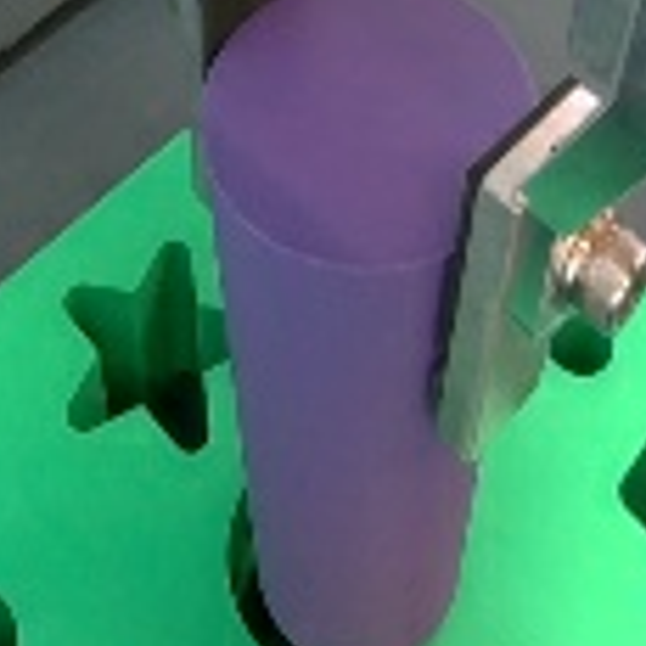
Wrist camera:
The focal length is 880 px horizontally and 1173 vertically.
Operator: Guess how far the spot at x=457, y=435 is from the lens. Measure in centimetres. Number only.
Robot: 13.8
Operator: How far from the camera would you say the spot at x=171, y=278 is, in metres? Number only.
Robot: 0.274
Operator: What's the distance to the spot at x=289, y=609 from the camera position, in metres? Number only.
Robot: 0.194
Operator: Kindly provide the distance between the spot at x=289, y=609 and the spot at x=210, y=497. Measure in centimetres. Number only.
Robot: 4.1
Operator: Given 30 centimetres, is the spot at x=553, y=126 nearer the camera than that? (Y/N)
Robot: Y
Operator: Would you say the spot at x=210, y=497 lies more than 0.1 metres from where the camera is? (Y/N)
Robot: Y
